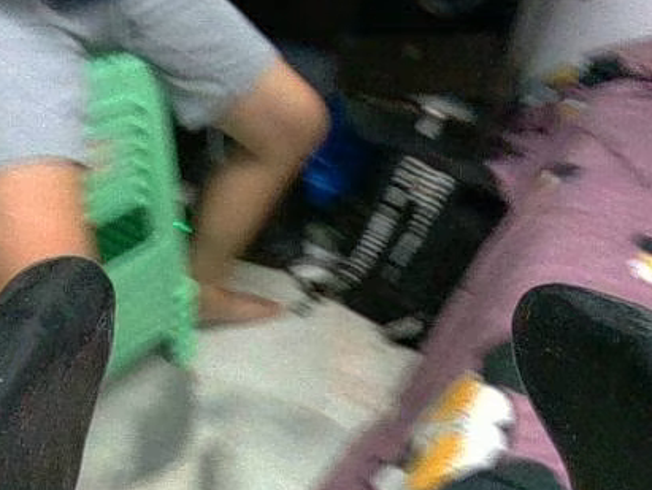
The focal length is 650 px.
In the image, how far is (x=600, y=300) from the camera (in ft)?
0.30

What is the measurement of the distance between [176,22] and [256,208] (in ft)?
1.00

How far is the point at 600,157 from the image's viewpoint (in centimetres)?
105.5

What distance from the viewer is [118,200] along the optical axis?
90.6 cm

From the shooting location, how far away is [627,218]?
0.91 m

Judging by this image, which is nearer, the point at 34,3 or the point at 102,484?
the point at 34,3

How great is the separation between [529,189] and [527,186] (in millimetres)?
58

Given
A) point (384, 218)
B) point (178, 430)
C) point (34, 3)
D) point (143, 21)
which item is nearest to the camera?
point (34, 3)

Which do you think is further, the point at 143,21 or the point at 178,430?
the point at 178,430

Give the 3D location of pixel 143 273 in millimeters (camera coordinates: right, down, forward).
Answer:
(-282, 44, 977)

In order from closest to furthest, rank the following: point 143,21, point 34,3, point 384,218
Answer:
point 34,3
point 143,21
point 384,218

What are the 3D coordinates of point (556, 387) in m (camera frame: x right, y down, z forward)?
(0.033, 0.020, 0.094)

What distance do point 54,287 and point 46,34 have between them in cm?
71.2

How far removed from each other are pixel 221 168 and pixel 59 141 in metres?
0.38

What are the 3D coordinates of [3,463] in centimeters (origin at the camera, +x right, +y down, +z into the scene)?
(-3.2, 2.2, 6.0)

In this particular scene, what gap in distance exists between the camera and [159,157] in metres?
0.93

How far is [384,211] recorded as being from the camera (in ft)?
4.03

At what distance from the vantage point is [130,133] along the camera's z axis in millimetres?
887

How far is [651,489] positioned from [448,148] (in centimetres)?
120.5

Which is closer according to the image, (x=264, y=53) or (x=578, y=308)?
(x=578, y=308)

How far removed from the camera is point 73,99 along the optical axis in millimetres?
698

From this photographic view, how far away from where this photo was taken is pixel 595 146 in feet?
3.60

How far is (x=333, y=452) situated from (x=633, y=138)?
28.87 inches
